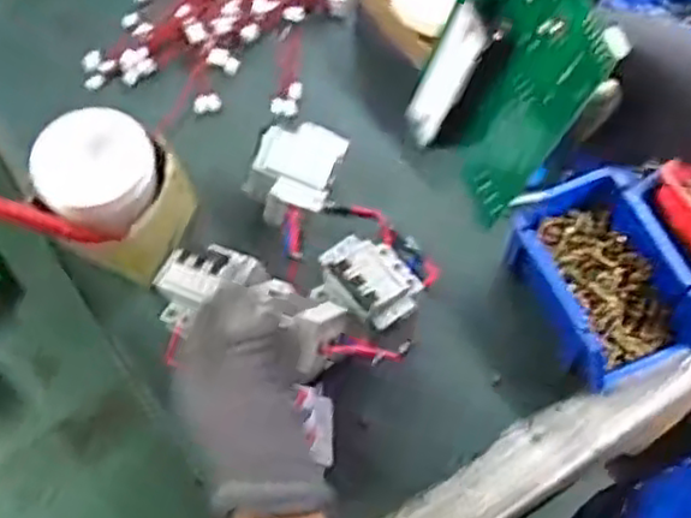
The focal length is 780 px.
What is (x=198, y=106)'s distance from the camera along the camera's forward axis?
2.552ft

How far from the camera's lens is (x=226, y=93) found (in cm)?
80.0

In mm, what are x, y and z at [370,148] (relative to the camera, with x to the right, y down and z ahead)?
(21, -98, 755)

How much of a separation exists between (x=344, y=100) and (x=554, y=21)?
419 mm

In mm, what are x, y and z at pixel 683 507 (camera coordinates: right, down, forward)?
(249, 187, 575)

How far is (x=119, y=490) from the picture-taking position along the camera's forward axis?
671 mm

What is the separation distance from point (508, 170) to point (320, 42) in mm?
457

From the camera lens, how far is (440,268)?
681mm

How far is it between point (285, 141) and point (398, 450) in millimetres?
281

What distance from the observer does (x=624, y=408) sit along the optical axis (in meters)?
0.628

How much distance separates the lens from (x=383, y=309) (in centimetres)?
61.1

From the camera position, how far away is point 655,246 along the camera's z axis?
0.632 metres

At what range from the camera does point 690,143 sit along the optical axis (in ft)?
1.397

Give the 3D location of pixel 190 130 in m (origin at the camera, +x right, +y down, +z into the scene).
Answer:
(-0.150, -0.118, 0.766)

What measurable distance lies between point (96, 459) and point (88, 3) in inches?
19.38

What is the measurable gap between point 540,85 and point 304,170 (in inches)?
12.45

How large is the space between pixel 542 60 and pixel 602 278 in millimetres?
297

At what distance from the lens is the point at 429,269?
2.230 feet
